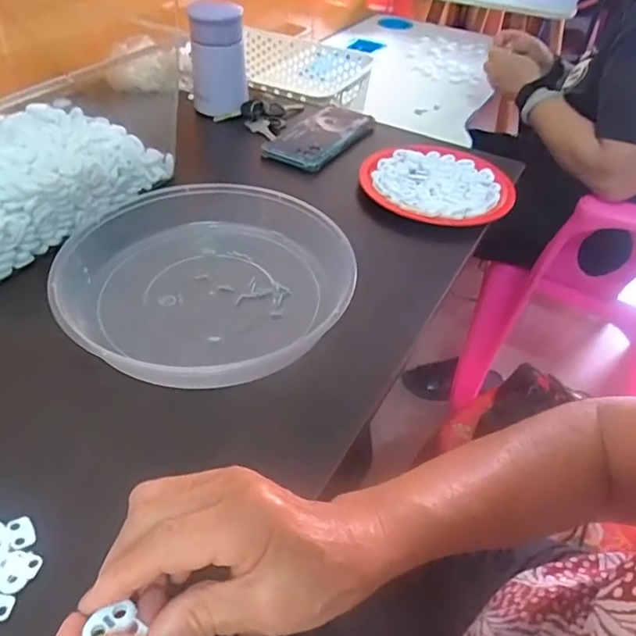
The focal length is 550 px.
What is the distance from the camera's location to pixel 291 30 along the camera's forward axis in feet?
4.750

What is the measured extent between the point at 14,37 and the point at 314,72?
50.9 centimetres

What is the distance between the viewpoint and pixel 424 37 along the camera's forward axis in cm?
141.8

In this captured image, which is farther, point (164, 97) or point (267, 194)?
point (164, 97)

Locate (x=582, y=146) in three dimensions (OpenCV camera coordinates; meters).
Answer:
(0.403, -0.262, 0.838)

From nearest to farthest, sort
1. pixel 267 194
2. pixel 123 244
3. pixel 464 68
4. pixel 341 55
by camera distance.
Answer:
pixel 123 244 < pixel 267 194 < pixel 341 55 < pixel 464 68

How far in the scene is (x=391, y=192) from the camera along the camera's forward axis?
0.587m

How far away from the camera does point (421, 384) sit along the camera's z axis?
53.08 inches

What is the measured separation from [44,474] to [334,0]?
1697 millimetres

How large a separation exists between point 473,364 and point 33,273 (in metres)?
0.933

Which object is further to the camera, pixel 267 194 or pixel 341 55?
pixel 341 55

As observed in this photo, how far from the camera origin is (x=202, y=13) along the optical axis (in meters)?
0.673

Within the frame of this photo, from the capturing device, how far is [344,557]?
0.246 m

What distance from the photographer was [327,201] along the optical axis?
63.3 centimetres

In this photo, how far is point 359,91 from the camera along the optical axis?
93.8cm

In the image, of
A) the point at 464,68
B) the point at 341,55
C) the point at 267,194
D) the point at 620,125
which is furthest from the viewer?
the point at 464,68

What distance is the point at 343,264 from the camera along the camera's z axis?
1.501ft

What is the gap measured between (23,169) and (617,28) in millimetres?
853

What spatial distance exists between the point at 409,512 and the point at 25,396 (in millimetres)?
332

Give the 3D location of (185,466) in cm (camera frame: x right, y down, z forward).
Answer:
(-11.7, 13.1, 48.6)

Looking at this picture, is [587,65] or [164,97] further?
[587,65]

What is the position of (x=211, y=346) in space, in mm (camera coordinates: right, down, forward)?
(-84, 23, 434)

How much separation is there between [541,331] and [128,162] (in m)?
1.227
